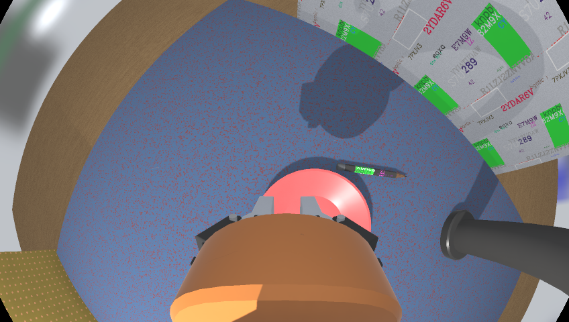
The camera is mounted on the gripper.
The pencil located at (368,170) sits 26 centimeters from the camera.
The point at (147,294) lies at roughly 23 centimeters from the camera.
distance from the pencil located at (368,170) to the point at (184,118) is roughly 30 centimeters
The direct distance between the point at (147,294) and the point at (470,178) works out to 63 centimeters.
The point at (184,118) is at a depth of 29 centimeters.
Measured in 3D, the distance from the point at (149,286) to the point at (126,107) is 34 centimeters.
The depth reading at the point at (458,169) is 26 centimeters.
